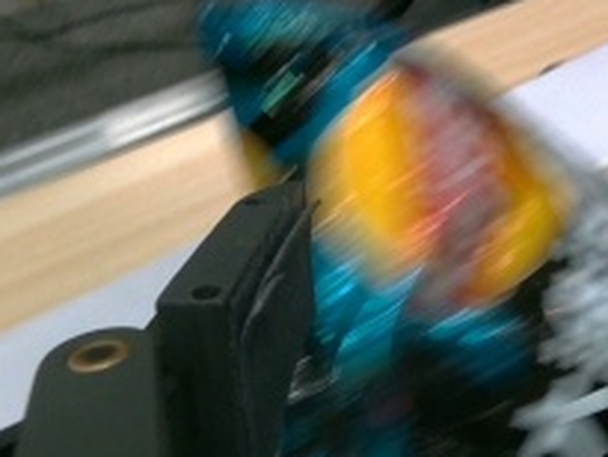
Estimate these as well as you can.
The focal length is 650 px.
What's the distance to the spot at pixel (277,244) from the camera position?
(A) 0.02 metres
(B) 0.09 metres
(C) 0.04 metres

B

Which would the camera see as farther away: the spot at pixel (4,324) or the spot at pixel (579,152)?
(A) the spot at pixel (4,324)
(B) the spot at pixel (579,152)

B

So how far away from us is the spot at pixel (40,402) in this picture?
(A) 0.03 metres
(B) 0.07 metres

B

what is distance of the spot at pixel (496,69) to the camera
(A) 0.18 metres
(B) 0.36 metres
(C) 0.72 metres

B

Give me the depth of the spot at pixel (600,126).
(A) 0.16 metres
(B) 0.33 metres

B

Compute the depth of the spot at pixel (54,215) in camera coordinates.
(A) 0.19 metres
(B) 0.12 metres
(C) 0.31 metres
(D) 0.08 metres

C

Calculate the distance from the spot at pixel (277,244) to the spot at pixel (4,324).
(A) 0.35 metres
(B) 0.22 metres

B

